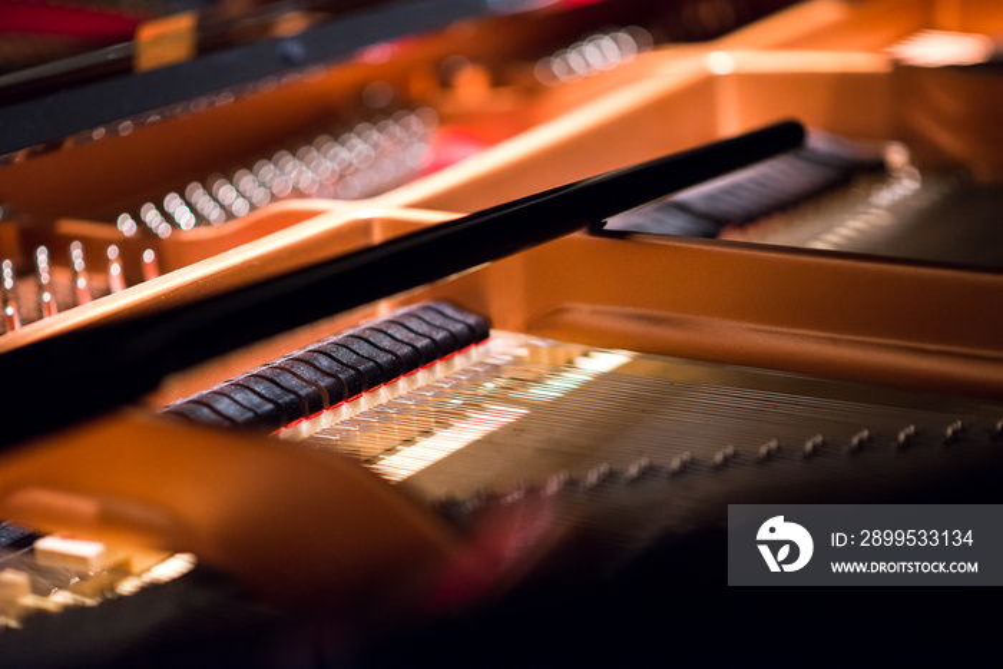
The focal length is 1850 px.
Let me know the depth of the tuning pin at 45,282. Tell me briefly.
88.0 cm.
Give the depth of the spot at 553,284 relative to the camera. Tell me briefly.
Approximately 83.5 cm.
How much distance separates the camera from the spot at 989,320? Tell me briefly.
Around 75.8 cm.
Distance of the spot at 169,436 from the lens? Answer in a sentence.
I'd say 62.9 cm.
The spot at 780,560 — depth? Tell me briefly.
Roughly 65.9 cm from the viewpoint.
